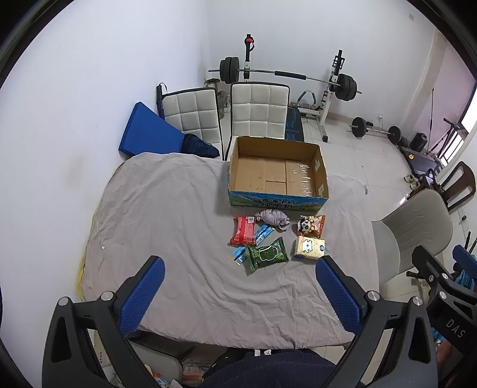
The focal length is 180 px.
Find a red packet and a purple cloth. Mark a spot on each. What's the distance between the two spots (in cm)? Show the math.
Red packet: pixel (244, 230), depth: about 56.3 cm
Purple cloth: pixel (274, 218), depth: about 56.5 cm
Offset across the image: about 10.4 cm
Depth offset = 56.5 - 56.3 = 0.2 cm
Straight-line distance = sqrt(offset across the image^2 + depth offset^2) = sqrt(10.4^2 + 0.2^2) = 10.4 cm
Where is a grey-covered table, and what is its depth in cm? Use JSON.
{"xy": [167, 209], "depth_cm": 60.8}
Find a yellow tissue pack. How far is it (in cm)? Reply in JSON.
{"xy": [309, 248], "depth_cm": 51.8}
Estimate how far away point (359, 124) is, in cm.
177.2
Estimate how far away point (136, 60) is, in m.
0.640
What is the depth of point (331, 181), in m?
0.673
